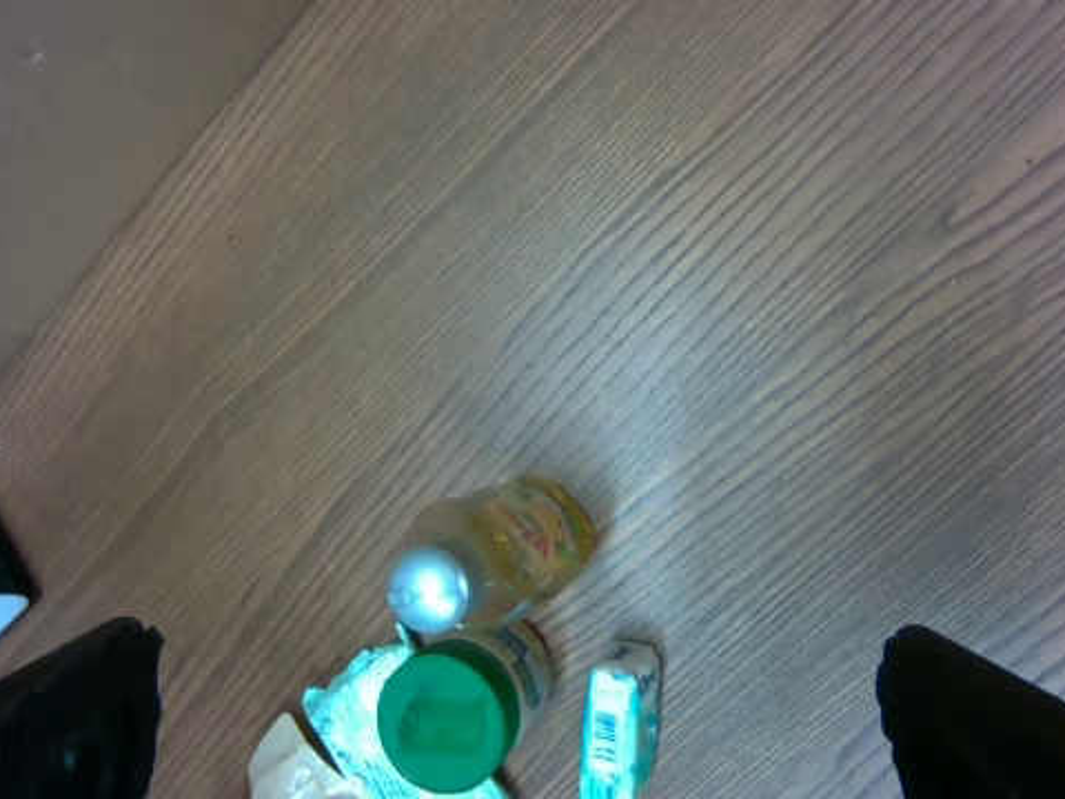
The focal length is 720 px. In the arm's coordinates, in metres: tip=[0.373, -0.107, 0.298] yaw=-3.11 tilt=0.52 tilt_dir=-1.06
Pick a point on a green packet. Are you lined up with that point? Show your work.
Green packet: at (624, 680)
Spot straight below the gripper: (683, 479)
Gap right in the image ≈ -0.024 m
Gap up in the image ≈ -0.092 m
Image right, in the arm's axes = (cos(yaw), sin(yaw)) = (cos(-3.11), sin(-3.11)) = (-1.000, -0.032)
Image up, in the arm's axes = (-sin(yaw), cos(yaw)) = (0.032, -1.000)
Move = gap right * image right + gap up * image up = -0.024 * (-1.000, -0.032) + (-0.092) * (0.032, -1.000) = (0.021, 0.093) m
Target = tip + move = (0.373, -0.107) + (0.021, 0.093) = (0.394, -0.014) m
Distance to move = sqrt(0.021^2 + 0.093^2) = 0.095 m
Lined up (within 0.02 m)? 0.095 >= 0.02, so no
